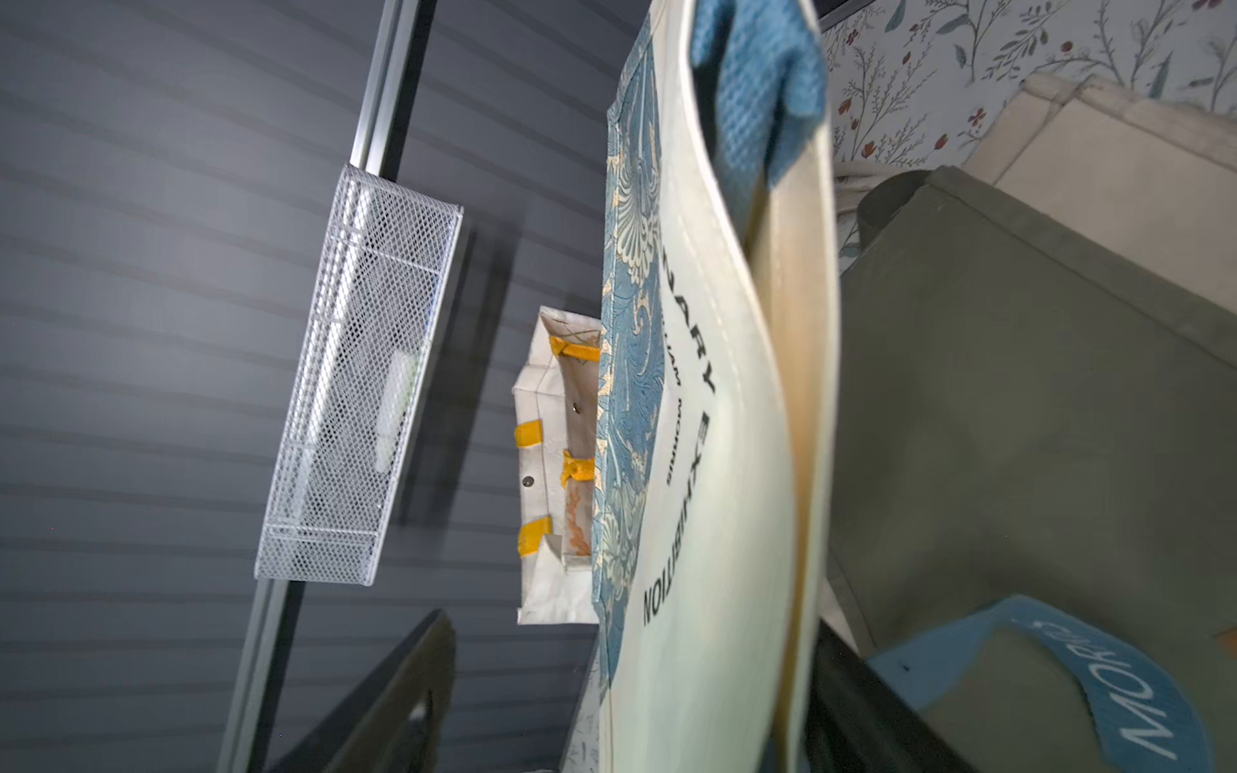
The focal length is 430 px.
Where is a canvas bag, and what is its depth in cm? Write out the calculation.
Position in the image: (569, 400)
Edges: (553, 622), (556, 309)
Size in pixels = √((556 − 553)² + (622 − 309)²) = 313 px
True size ≈ 31.2 cm
Distance from the camera = focal length × true size ÷ size in pixels = 430 × 31.2 ÷ 313 = 42.9 cm
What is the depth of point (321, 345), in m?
0.432
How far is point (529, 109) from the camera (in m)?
0.545
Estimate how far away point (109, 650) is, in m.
0.477
